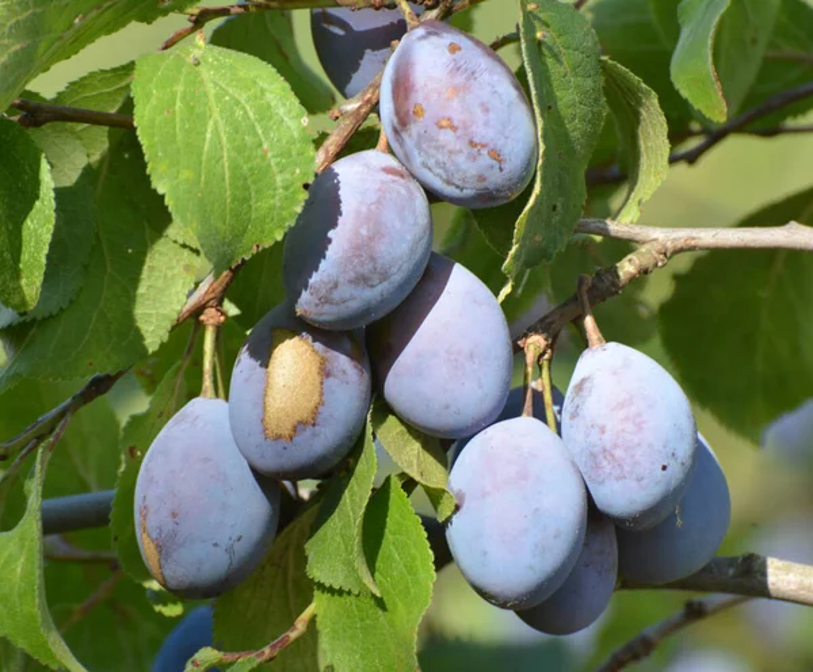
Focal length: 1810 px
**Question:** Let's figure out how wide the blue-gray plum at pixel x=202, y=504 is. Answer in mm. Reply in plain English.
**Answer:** From the image, the width of the blue-gray plum at pixel x=202, y=504 is estimated at 33 millimeters.

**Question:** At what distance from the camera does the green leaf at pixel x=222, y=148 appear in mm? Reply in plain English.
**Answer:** From the lens, the green leaf at pixel x=222, y=148 is about 387 millimeters away.

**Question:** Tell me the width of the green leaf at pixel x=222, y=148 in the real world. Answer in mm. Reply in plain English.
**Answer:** The physical width of the green leaf at pixel x=222, y=148 comes out to 35 millimeters.

